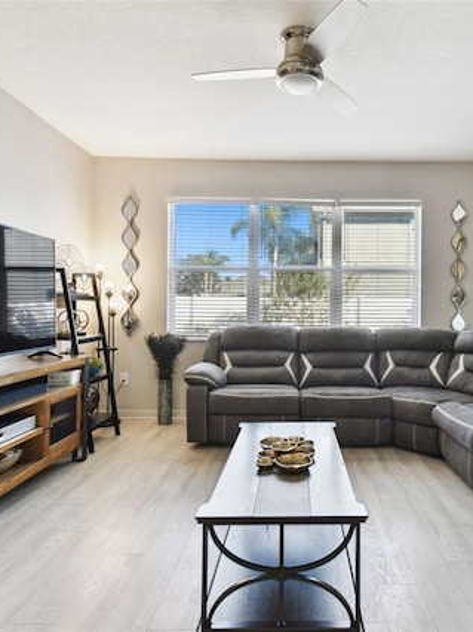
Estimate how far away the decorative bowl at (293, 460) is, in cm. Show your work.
Edge pixels: (272, 463), (314, 460)
Physical size ≈ 19.2 cm
Apparent size = √((314 − 272)² + (463 − 460)²) = 42 px
Focal length ≈ 430 px
Distance = focal length × physical size / apparent size = 430 × 19.2 / 42 = 196.6 cm
